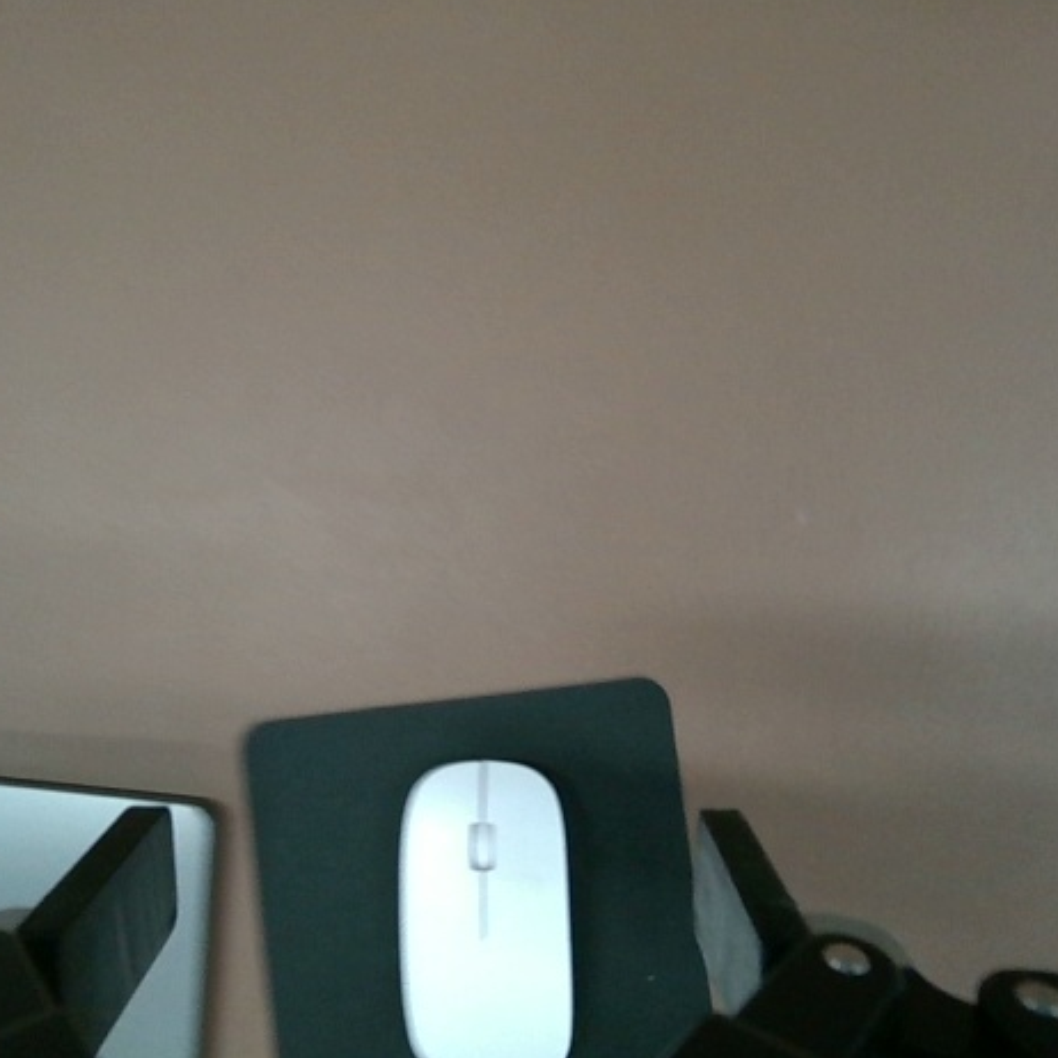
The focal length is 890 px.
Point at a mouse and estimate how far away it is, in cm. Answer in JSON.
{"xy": [486, 855], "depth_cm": 30.3}
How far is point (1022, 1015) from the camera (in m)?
0.094
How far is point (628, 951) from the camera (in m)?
0.315
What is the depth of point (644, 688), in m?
0.321
